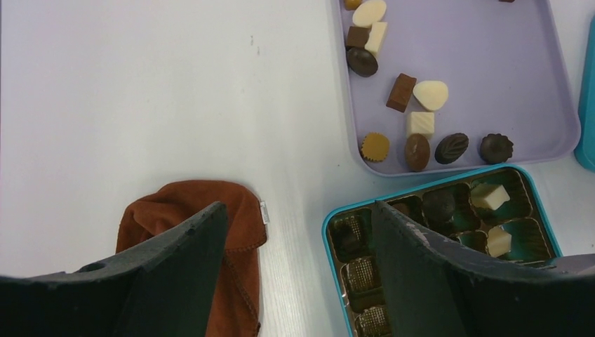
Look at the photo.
The estimated depth of the spot at pixel (459,214) from the camera is 28.4 cm.
The spot at pixel (83,233) appears at a camera distance of 34.1 cm.
Of the spot at pixel (75,55) and the spot at pixel (290,320), the more remote from the camera is the spot at pixel (75,55).
Relative to the camera, the spot at pixel (321,261) sits at a depth of 31.0 cm.
The estimated depth of the spot at pixel (101,13) from the camera is 38.5 cm.
